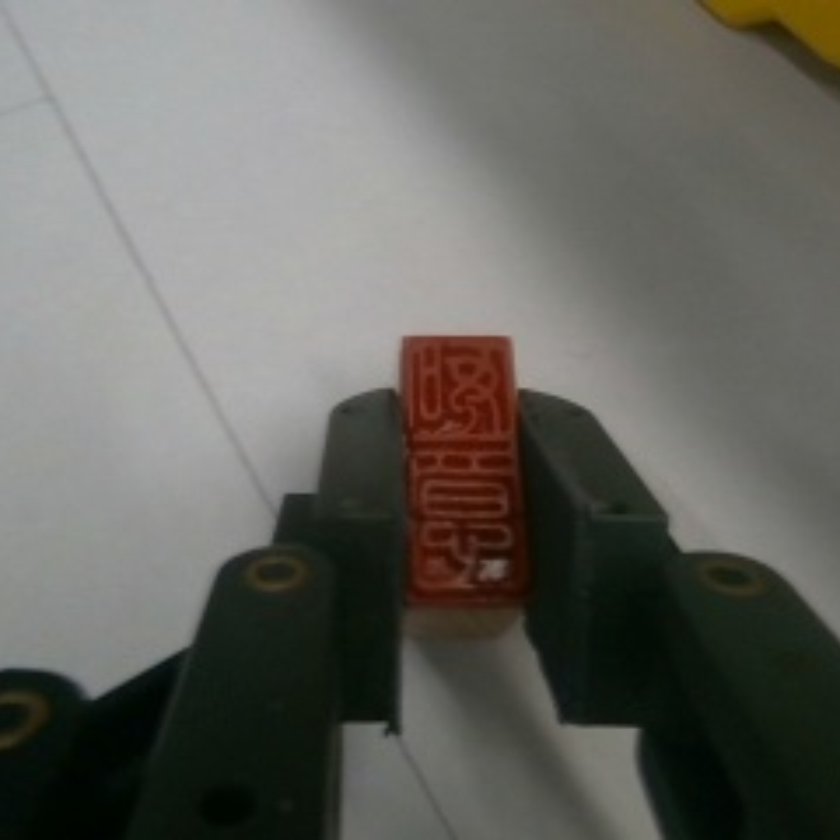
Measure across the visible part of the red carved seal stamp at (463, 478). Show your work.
Real span ≈ 3.4 cm
Edge pixels: (458, 339), (468, 612)
Span in the image = √((468 − 458)² + (612 − 339)²) = 273 px
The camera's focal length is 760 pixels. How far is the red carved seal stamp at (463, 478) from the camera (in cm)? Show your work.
Depth = focal length × real span ÷ span in the image = 760 × 3.4 ÷ 273 = 9.5 cm
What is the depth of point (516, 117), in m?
0.15
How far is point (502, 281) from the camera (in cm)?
13.2
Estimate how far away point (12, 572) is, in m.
0.11
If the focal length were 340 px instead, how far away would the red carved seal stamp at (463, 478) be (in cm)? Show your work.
Depth = focal length × real span ÷ span in the image = 340 × 3.4 ÷ 273 = 4.2 cm
